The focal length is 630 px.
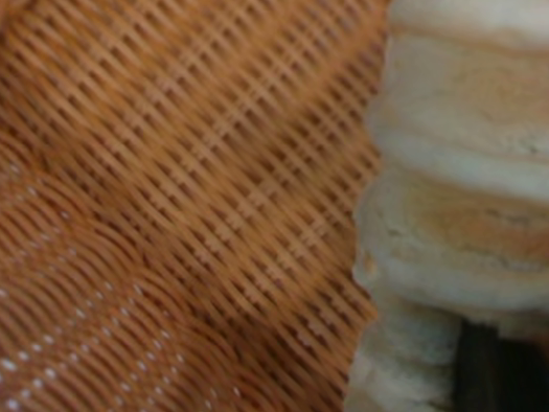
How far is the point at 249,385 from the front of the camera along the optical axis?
0.23 meters

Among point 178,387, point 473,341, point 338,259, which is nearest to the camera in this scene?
point 473,341

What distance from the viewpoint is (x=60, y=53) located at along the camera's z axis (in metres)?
0.23

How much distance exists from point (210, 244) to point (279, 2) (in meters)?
0.09

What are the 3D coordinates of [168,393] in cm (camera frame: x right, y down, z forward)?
(-3.2, 5.6, 19.2)

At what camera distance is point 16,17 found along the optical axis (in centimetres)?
22.3

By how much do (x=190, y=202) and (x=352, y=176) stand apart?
5.9cm

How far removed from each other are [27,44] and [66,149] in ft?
0.13

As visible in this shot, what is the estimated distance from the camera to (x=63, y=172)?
0.23 m

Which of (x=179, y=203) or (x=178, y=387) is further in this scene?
(x=179, y=203)

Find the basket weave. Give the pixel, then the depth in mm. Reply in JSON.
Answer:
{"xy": [152, 205], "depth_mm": 227}

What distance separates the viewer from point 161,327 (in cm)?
20.9

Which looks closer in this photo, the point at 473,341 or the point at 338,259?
the point at 473,341

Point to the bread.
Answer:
[496, 205]

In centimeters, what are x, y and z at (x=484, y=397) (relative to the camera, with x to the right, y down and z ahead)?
(3.2, 2.9, 9.9)

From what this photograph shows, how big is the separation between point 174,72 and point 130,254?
0.07 metres

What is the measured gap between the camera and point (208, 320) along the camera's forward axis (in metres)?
0.23

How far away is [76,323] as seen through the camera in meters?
0.18

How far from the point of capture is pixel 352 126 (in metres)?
0.23
